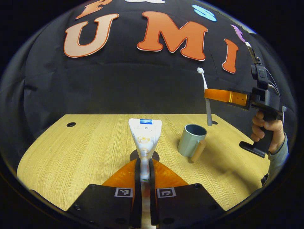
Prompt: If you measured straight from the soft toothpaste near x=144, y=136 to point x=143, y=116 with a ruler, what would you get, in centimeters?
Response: 53.6

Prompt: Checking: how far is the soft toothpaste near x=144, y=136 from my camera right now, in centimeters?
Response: 13.4

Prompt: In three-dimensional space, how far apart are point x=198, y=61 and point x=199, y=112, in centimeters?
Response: 47.6

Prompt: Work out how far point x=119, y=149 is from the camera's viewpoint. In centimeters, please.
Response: 36.6

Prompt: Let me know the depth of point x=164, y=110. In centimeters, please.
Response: 72.9

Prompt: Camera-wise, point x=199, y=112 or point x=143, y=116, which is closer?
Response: point x=143, y=116

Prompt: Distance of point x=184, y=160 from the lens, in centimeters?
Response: 33.6

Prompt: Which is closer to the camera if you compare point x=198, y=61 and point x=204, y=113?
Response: point x=198, y=61

